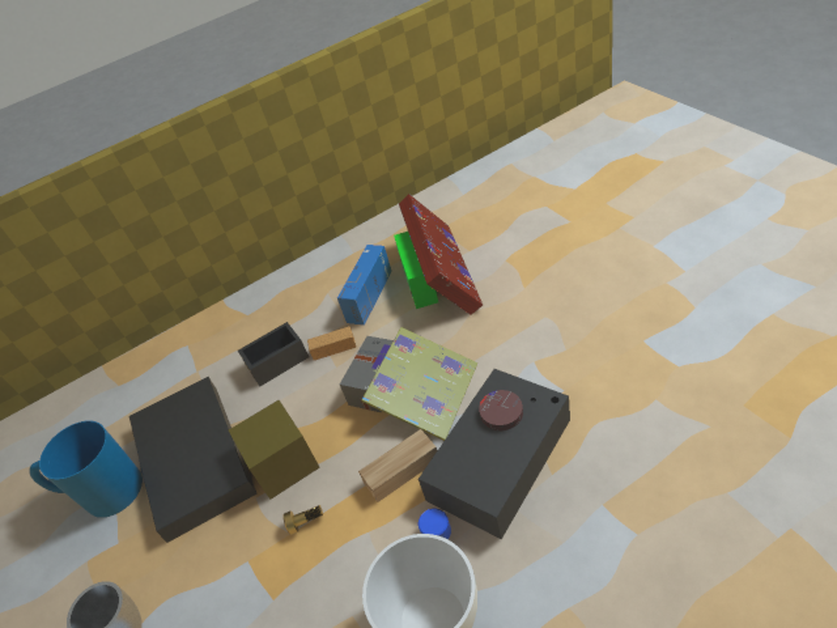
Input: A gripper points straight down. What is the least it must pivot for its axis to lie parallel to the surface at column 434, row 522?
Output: 90°
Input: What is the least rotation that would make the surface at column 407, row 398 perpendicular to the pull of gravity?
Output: 25°
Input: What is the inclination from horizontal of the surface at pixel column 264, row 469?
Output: 89°
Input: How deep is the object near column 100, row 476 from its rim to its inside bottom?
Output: 8.3 cm
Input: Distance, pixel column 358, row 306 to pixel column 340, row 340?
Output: 5.1 cm
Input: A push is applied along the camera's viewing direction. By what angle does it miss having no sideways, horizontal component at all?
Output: 46°
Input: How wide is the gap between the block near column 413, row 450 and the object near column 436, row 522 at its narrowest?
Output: 5.0 cm
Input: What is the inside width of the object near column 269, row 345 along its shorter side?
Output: 3.3 cm
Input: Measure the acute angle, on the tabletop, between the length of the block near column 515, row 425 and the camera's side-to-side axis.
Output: 56°
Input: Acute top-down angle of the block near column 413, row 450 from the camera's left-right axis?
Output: 34°
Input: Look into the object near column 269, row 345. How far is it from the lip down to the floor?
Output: 2.8 cm
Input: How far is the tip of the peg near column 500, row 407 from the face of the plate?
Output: 1.0 cm
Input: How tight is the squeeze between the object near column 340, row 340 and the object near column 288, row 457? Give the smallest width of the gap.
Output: 10.6 cm
